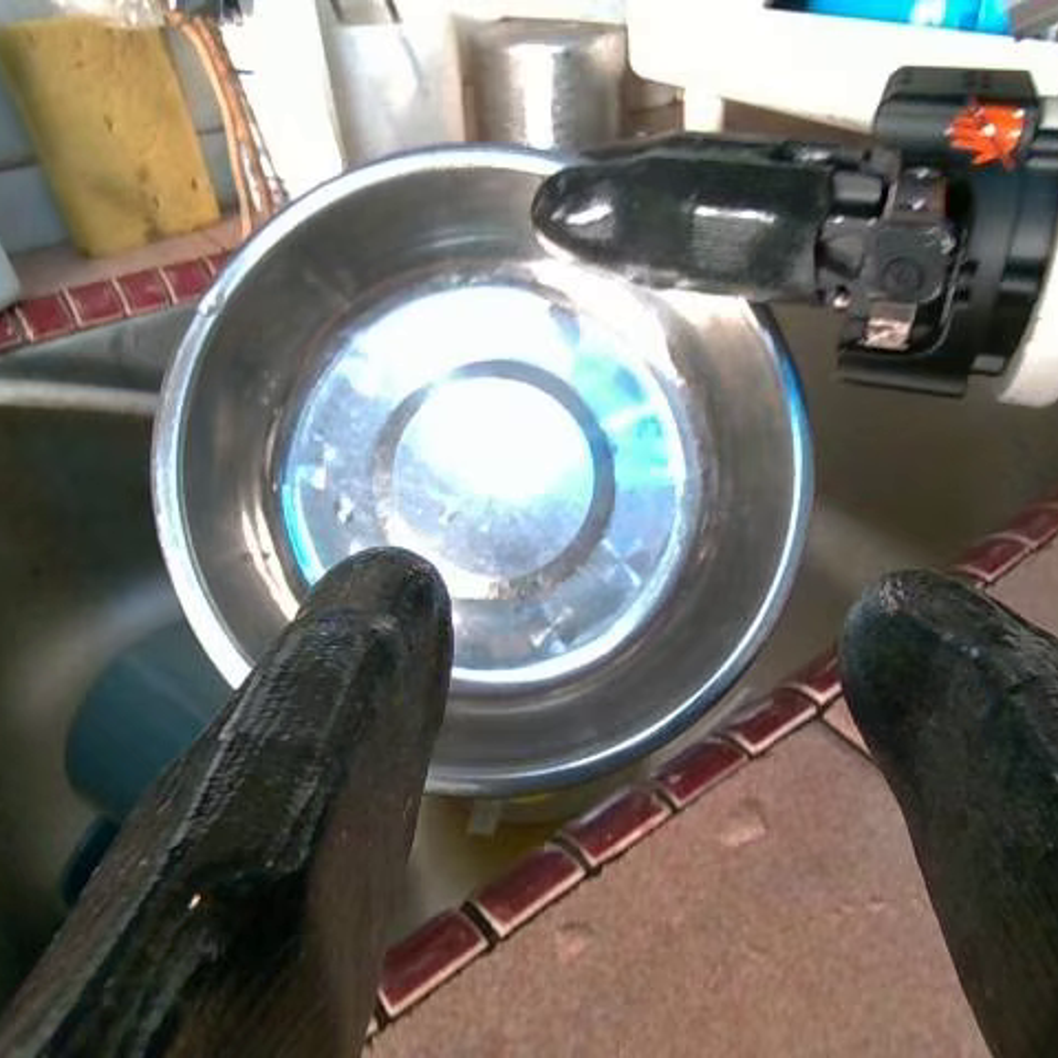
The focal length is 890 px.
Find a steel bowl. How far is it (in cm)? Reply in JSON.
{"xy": [406, 380], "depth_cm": 23.2}
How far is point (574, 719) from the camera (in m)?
0.211
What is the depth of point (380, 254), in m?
0.225
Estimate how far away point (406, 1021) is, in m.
0.136
